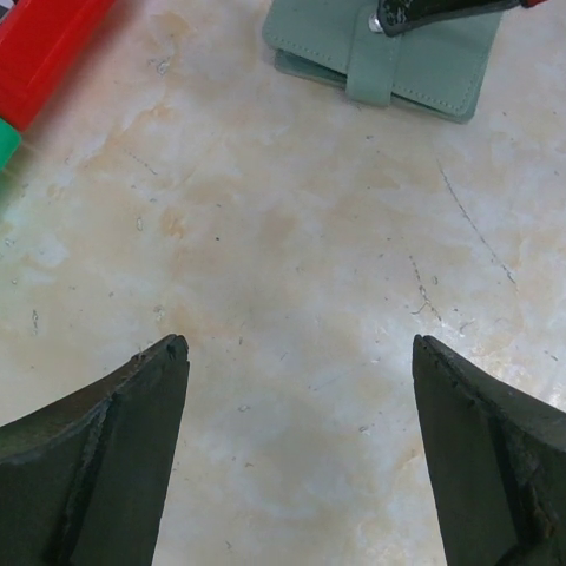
The gripper backs away from the card holder at (416,70) by moving to the left.
Compared with the red plastic bin at (10,77), the jaws are further to the right in the image.
